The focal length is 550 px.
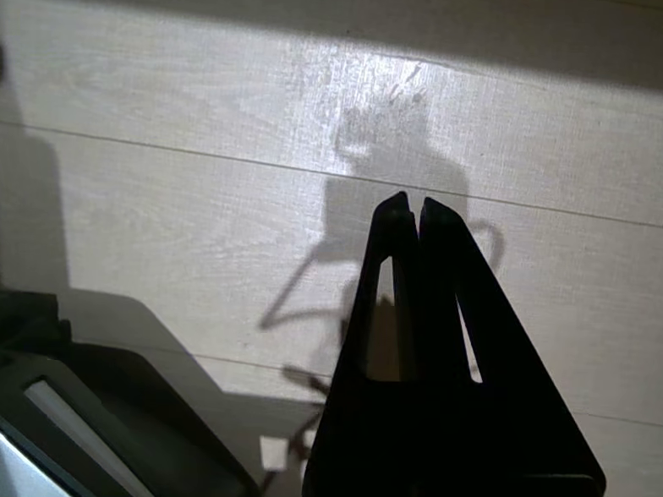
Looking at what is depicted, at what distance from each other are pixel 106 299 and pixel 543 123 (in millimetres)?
447

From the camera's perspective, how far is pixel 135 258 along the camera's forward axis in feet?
1.758

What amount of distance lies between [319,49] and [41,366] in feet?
1.096

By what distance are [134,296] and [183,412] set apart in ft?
0.414

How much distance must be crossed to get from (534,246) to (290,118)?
25.8cm

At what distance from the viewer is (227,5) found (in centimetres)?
49.0

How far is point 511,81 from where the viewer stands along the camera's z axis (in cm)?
48.0

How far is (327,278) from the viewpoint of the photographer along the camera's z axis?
1.718ft

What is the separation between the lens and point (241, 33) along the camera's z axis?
493mm

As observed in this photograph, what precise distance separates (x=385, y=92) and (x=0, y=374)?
0.361 m

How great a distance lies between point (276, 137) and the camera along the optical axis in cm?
50.6

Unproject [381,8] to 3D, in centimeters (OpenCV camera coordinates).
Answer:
(4.5, -21.6, 47.9)

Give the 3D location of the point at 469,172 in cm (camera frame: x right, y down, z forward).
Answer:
(12.9, -7.0, 49.6)

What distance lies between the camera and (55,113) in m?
0.520

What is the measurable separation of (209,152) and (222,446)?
0.292 meters

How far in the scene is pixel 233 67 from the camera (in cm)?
49.9

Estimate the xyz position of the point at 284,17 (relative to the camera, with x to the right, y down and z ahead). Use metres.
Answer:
(-0.042, -0.208, 0.488)

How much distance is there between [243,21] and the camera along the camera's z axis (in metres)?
0.492
